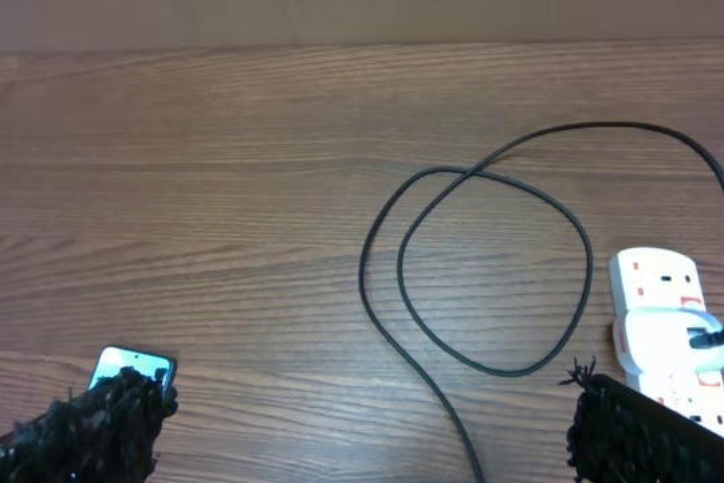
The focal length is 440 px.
the phone left-right relation to gripper:
Left.
forward distance from the jaw tips along the approach axis to the phone:
0.246 m.
